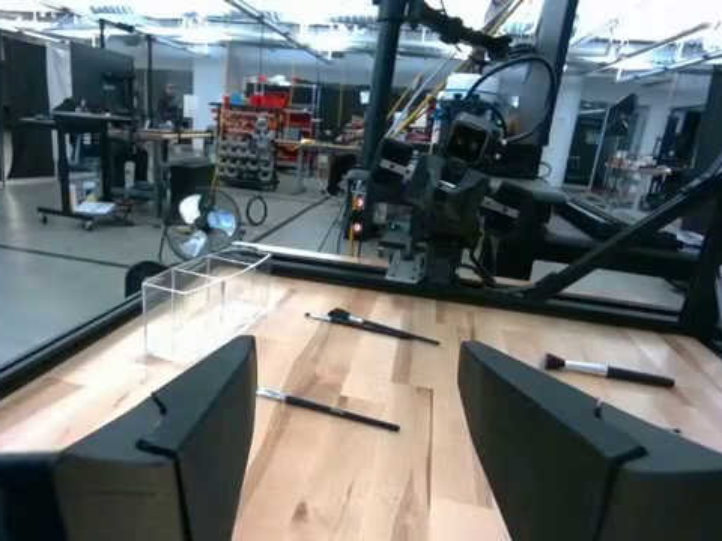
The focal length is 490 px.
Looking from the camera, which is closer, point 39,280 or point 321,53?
point 39,280

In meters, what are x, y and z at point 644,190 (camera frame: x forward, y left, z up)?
(3.416, -1.888, 0.539)

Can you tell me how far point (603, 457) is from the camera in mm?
64

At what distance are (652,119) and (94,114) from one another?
3915mm

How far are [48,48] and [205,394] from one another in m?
4.559

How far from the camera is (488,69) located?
573mm

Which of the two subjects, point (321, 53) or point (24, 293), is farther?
point (321, 53)

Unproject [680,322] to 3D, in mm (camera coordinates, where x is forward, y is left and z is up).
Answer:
(586, -365, -60)

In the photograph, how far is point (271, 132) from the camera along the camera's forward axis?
149.93 inches

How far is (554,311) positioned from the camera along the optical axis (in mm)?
550

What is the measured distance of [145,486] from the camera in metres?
0.050

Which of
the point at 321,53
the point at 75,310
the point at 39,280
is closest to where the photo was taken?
the point at 75,310

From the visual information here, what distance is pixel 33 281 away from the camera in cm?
229.3

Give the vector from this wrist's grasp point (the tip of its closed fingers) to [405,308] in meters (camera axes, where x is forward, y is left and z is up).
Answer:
(0.405, -0.044, -0.020)

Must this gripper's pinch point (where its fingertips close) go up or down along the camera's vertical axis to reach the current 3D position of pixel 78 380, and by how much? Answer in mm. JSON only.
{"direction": "down", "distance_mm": 64}

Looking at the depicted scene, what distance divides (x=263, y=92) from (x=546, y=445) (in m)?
4.065

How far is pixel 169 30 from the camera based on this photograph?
3705mm

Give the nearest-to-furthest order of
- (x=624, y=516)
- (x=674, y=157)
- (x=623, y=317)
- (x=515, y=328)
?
(x=624, y=516) < (x=515, y=328) < (x=623, y=317) < (x=674, y=157)

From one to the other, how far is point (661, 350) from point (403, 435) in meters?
0.296

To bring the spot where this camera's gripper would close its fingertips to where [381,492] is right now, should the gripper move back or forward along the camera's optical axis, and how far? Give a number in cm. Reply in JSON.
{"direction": "forward", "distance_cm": 18.0}

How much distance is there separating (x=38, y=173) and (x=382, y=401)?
4289 mm

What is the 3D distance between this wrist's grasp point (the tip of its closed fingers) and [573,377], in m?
0.369

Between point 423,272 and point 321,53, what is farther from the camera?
point 321,53

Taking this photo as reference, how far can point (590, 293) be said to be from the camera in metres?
0.593

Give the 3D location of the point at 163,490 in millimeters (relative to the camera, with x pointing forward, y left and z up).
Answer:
(54, 23, -26)

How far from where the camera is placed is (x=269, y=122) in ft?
12.455

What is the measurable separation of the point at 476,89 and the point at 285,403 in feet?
1.353
